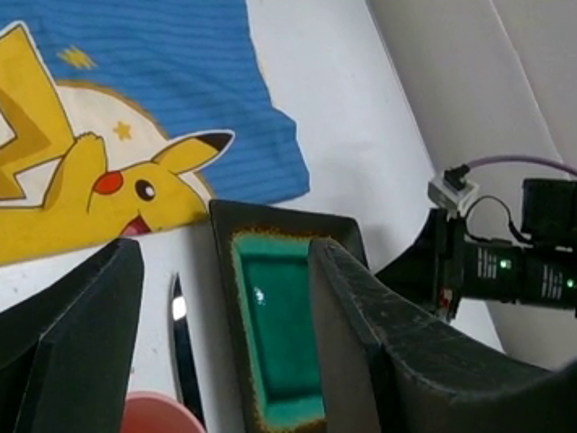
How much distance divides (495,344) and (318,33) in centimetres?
46.9

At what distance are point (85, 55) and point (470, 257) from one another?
1.280 feet

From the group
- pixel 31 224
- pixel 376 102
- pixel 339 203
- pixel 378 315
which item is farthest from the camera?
pixel 376 102

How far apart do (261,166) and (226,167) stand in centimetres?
4.8

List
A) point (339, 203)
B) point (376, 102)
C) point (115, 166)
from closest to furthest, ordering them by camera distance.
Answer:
point (115, 166)
point (339, 203)
point (376, 102)

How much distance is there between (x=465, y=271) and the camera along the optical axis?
607 millimetres

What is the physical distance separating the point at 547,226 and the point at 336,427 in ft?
1.759

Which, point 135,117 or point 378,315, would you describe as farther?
point 135,117

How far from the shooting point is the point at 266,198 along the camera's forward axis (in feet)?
1.966

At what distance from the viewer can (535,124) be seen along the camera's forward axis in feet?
2.827

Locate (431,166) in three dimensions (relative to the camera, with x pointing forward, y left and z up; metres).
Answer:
(0.908, -0.201, 0.072)

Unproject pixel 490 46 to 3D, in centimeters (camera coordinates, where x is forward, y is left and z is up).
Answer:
(88.5, -27.9, 23.7)

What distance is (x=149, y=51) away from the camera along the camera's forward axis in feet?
1.788

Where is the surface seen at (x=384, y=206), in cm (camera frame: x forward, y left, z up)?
(76.9, -11.4, 1.3)

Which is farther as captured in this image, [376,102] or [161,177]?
[376,102]

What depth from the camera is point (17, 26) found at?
45.0 cm

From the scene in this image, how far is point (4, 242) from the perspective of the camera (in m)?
0.393

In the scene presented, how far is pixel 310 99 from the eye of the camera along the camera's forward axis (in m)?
0.724

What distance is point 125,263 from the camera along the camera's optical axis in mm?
129

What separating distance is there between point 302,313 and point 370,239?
0.592ft

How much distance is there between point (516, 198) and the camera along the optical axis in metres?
0.892

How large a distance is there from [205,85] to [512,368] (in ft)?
1.758

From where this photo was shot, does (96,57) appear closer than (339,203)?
Yes
